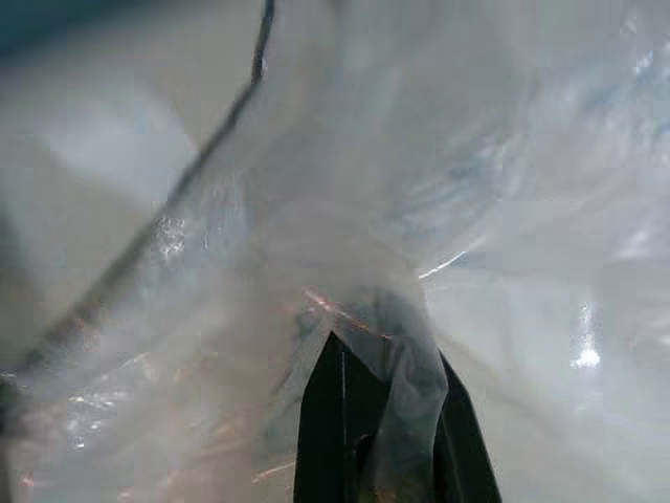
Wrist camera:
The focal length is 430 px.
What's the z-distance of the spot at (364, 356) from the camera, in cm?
8.4 centimeters
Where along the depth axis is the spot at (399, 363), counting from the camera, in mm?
77 millimeters
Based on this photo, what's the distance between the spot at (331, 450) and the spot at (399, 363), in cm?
1.9 centimeters
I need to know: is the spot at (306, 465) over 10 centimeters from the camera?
No
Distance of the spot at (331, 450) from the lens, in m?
0.067 meters
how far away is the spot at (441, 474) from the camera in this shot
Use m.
0.066 meters
